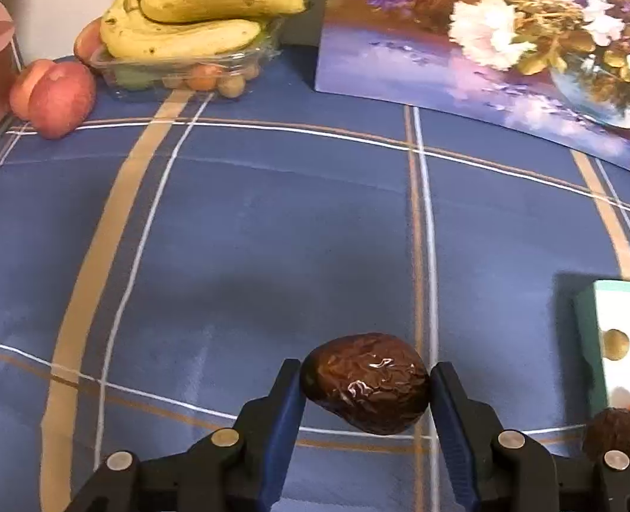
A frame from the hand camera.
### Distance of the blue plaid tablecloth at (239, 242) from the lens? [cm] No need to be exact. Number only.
24

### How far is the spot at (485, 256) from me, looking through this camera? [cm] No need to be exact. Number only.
24

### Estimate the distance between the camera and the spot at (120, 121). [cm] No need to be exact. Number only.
30

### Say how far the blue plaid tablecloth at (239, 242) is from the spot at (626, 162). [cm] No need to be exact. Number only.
46

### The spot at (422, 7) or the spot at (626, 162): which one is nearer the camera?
spot at (422, 7)

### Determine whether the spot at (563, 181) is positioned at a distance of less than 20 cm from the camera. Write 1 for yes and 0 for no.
0

